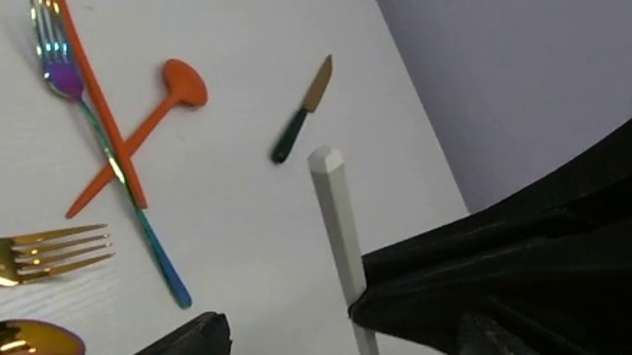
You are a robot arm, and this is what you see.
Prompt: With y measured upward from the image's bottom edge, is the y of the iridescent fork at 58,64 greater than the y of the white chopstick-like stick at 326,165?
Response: Yes.

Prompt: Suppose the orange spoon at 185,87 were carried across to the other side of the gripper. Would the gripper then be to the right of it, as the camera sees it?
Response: No.

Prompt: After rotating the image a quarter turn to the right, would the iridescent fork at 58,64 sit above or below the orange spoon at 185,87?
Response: Above.

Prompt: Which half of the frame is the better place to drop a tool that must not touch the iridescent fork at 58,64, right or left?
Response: Right.

